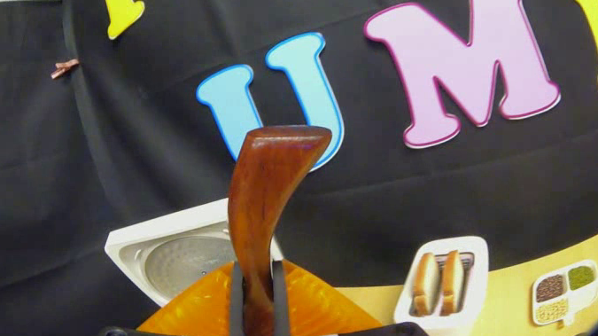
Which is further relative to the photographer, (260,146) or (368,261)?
(368,261)

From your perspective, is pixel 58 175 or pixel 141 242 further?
pixel 58 175

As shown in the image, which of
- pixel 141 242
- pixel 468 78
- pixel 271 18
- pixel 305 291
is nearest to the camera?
pixel 305 291

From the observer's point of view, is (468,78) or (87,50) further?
(87,50)

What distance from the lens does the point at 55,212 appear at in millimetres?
735

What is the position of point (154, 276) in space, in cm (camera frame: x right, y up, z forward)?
(-21.0, -19.6, 36.5)

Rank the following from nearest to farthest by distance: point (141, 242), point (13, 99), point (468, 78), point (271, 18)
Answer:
1. point (141, 242)
2. point (468, 78)
3. point (271, 18)
4. point (13, 99)

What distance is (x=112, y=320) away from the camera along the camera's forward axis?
0.714 meters

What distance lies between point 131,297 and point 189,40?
1.035 metres

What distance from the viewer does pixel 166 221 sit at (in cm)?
33.1

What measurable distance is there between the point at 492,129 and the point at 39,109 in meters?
1.383

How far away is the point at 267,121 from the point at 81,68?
29.00 inches

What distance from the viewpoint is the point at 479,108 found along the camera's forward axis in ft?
1.597

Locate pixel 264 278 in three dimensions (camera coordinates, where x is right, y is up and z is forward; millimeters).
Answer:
(-14, -59, 122)

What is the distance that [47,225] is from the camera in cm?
71.0

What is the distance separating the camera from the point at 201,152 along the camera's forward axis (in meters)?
0.725

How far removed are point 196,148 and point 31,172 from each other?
26.47 inches

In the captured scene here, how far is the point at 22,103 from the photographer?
2.108 feet

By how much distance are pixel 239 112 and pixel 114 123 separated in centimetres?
45.6

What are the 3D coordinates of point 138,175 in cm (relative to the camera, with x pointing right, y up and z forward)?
(-50.4, -4.1, 79.9)

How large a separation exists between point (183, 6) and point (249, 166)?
29.15 inches

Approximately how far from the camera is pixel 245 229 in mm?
107

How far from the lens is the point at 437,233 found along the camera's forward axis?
0.615 metres
